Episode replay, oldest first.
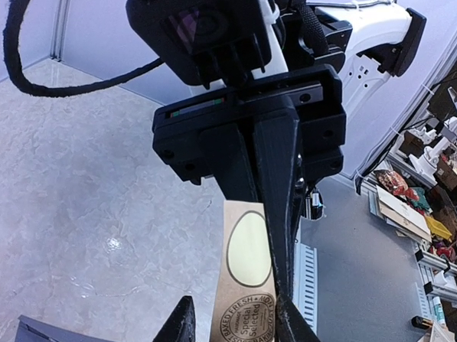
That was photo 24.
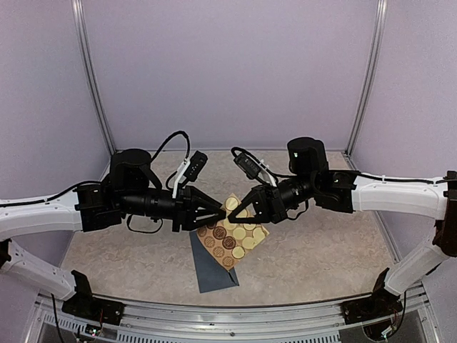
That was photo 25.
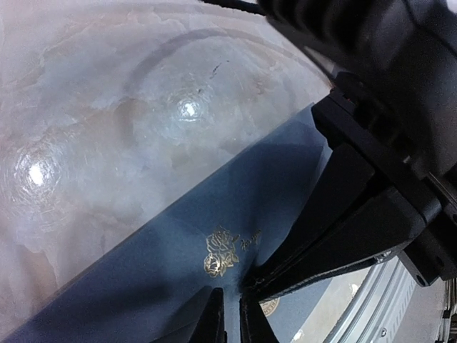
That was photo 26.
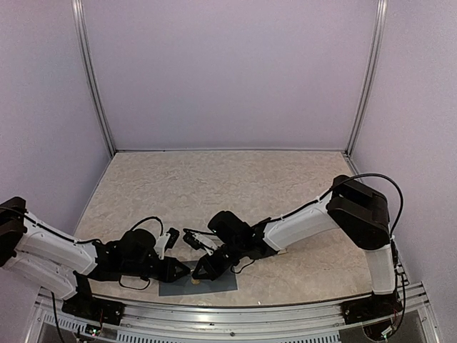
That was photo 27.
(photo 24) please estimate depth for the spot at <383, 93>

605 millimetres.

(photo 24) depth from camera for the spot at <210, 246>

428 millimetres.

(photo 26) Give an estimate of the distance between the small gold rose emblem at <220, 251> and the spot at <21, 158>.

93 millimetres.

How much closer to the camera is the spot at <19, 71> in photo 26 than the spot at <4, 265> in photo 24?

187 millimetres.

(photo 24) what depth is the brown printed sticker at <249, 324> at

86 millimetres.

